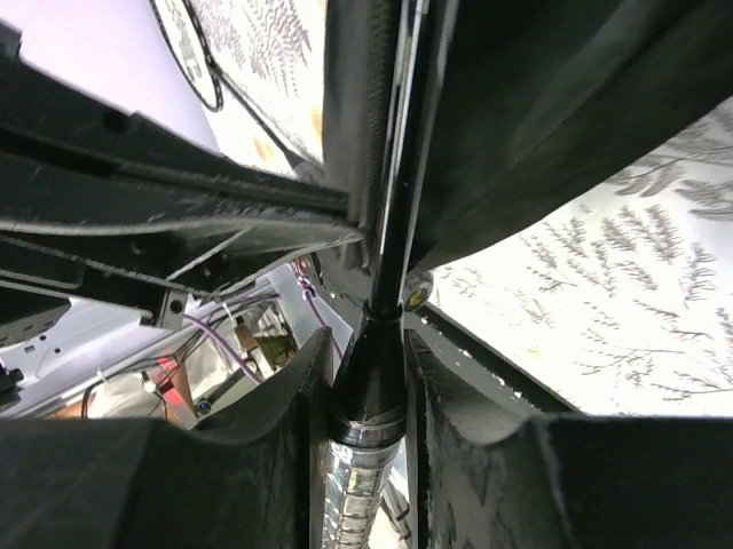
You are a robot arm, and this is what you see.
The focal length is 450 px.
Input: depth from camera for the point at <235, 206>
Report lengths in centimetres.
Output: approximately 13.9 centimetres
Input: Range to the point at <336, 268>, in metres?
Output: approximately 0.496 metres
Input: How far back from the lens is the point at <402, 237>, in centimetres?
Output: approximately 11.0 centimetres
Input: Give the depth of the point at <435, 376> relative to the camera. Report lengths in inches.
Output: approximately 3.9 inches
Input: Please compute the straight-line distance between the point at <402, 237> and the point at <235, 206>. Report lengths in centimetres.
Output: approximately 5.9 centimetres
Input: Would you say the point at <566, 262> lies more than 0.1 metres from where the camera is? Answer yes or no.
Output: yes
